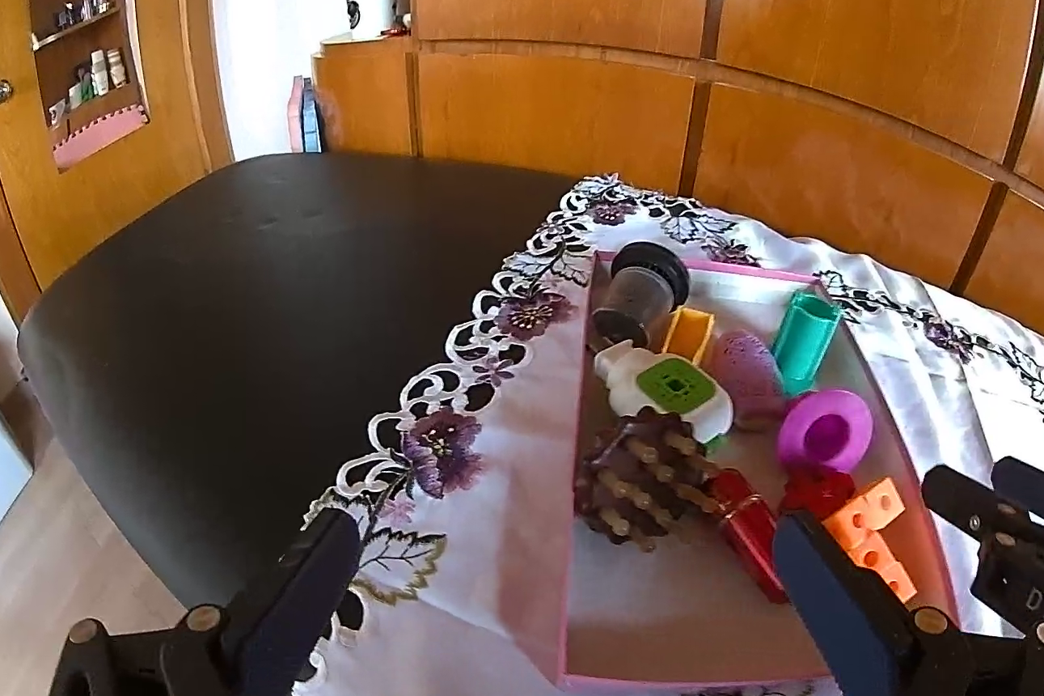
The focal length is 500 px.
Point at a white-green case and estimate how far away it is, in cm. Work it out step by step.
Location: (671, 388)
Endpoints: (595, 367), (732, 413)
Size in pixels = √((732 − 595)² + (413 − 367)²) = 145 px
Physical size ≈ 7.7 cm
Distance = focal length × physical size ÷ size in pixels = 500 × 7.7 ÷ 145 = 26.6 cm
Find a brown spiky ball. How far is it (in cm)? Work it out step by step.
Location: (639, 481)
Endpoints: (575, 509), (706, 454)
Size in pixels = √((706 − 575)² + (509 − 454)²) = 142 px
Physical size ≈ 6.1 cm
Distance = focal length × physical size ÷ size in pixels = 500 × 6.1 ÷ 142 = 21.5 cm
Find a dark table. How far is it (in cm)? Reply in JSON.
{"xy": [247, 303], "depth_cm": 36.9}
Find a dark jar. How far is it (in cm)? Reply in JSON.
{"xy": [643, 286], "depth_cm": 30.6}
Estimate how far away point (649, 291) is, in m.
0.306
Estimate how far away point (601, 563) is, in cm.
21.7
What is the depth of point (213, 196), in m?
0.567
